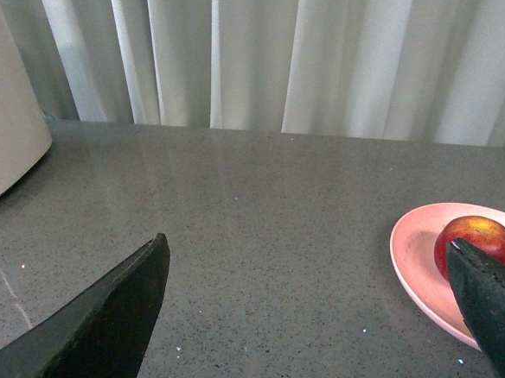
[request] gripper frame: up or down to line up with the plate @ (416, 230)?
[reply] down
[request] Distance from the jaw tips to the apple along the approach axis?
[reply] roughly 0.201 m
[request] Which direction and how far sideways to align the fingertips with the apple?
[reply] right 0.213 m
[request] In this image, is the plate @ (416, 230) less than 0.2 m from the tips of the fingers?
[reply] no
